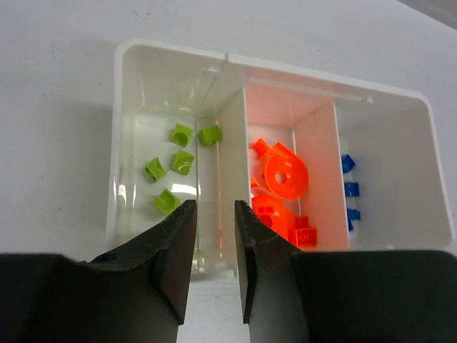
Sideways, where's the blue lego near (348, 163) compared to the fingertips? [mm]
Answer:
Close to 137 millimetres to the right.
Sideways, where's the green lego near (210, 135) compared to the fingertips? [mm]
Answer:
Close to 12 millimetres to the left.
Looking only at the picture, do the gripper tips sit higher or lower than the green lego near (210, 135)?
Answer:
In the picture, the gripper tips appear lower than the green lego near (210, 135).
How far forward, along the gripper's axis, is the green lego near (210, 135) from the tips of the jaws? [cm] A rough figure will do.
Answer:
The green lego near (210, 135): 11 centimetres.
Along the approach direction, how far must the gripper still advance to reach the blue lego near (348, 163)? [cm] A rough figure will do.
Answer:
12 centimetres along the approach axis.
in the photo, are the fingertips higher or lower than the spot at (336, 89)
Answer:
In the photo, the fingertips appear lower than the spot at (336, 89).
